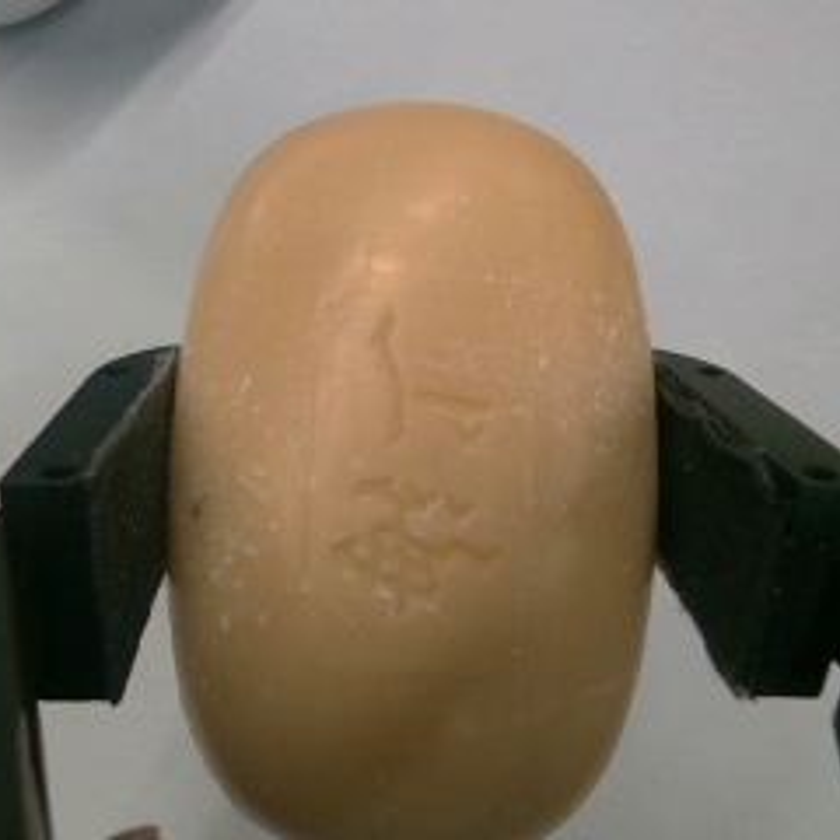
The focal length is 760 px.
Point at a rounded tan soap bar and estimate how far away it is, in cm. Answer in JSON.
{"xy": [414, 425], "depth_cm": 8.1}
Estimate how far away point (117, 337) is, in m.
0.199
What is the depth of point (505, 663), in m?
0.081
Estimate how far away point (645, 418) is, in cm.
9.4
